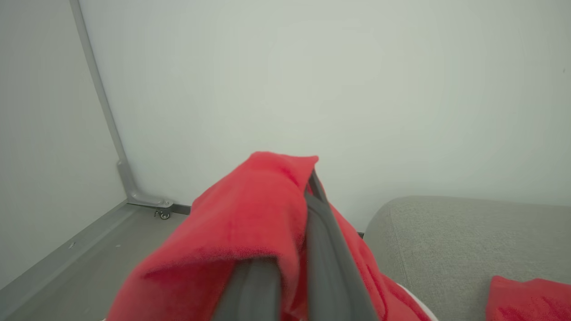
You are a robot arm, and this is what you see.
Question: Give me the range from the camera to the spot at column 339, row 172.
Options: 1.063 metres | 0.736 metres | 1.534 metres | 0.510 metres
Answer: 0.736 metres

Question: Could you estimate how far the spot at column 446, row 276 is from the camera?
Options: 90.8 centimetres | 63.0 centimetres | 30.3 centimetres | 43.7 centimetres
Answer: 30.3 centimetres

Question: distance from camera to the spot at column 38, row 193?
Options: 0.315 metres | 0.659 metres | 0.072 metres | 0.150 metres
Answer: 0.659 metres

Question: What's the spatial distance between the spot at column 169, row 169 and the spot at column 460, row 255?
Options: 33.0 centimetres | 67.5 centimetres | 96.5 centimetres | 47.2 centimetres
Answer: 96.5 centimetres

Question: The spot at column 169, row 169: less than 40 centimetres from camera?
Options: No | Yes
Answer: No

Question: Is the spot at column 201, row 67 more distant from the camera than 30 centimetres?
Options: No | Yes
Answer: Yes

